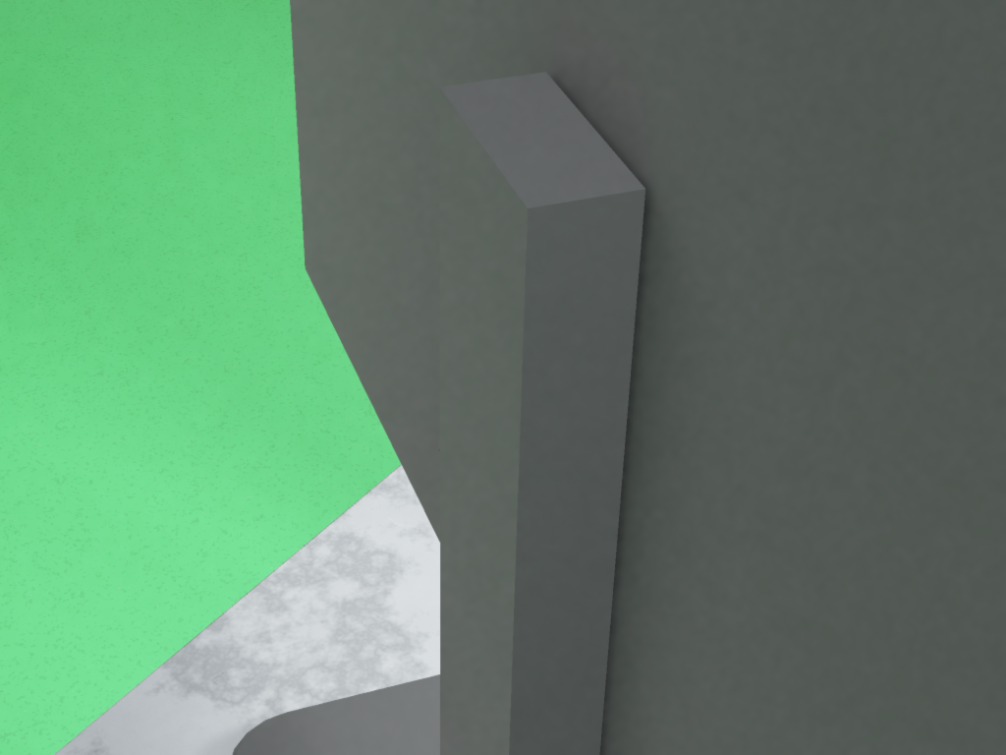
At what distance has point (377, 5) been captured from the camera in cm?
50.8

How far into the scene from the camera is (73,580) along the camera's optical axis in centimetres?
157.1

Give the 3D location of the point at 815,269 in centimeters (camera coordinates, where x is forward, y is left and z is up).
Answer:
(27.7, -5.1, 1.8)

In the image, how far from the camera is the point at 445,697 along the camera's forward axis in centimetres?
47.5

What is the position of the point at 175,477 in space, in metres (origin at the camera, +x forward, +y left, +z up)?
(1.695, 0.330, -0.100)

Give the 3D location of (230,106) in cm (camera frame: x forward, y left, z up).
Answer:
(235.1, 38.0, 37.7)

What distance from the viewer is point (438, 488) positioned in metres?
0.548

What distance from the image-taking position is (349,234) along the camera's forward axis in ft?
1.983

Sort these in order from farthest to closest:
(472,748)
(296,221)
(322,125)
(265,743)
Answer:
(296,221), (322,125), (265,743), (472,748)

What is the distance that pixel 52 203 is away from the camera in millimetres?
2125

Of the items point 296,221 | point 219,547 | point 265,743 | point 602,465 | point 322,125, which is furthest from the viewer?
point 296,221

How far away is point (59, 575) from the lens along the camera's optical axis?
5.170ft

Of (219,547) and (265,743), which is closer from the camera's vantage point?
(265,743)

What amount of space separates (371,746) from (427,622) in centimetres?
7.2

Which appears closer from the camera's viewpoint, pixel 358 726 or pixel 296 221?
pixel 358 726

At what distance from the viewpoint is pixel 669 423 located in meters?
0.349

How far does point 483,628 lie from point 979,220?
0.719ft

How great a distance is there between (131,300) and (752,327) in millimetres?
1718

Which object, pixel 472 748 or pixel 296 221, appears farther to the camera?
pixel 296 221

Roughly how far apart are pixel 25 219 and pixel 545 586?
1824 mm

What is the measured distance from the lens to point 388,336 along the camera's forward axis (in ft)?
1.889

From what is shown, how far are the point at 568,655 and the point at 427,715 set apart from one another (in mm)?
186

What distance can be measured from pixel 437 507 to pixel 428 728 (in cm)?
8.0
